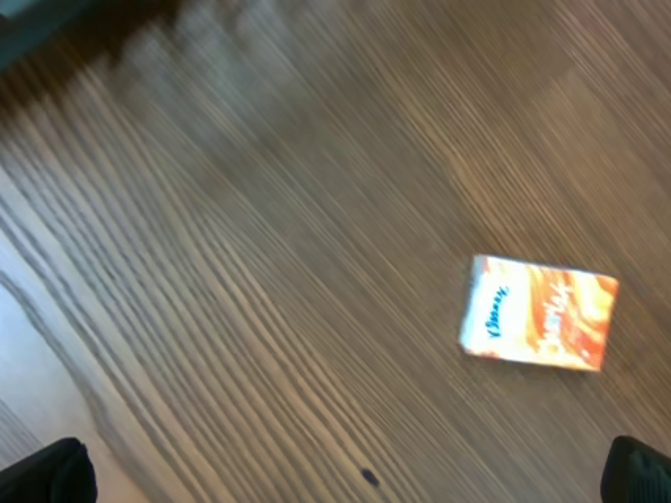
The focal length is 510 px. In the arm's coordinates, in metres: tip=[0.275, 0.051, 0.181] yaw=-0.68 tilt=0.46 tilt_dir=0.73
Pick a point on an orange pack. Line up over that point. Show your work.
Orange pack: at (539, 306)
Spot straight below the gripper: (320, 342)
Gap right in the picture ≈ 0.112 m
Gap up in the picture ≈ 0.022 m
Picture right, in the arm's axes = (cos(yaw), sin(yaw)) = (cos(-0.68), sin(-0.68)) = (0.778, -0.629)
Picture up, in the arm's axes = (-sin(yaw), cos(yaw)) = (0.629, 0.778)
Move = gap right × picture right + gap up × picture up = 0.112 × (0.778, -0.629) + 0.022 × (0.629, 0.778) = (0.101, -0.053) m
Goal = tip + move = (0.275, 0.051) + (0.101, -0.053) = (0.376, -0.002) m
Distance to move = √(0.101² + (-0.053)²) = 0.114 m
Lined up already (within 0.02 m)? 0.114 ≥ 0.02, so no
